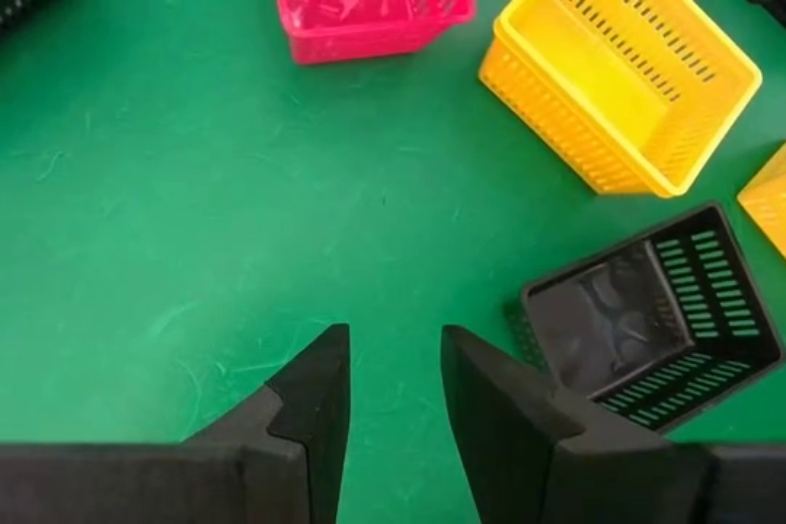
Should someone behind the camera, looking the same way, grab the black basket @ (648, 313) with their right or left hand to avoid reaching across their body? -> right
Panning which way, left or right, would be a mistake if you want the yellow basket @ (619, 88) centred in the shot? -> left
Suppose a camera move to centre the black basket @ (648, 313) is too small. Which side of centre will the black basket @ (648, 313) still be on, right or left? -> right
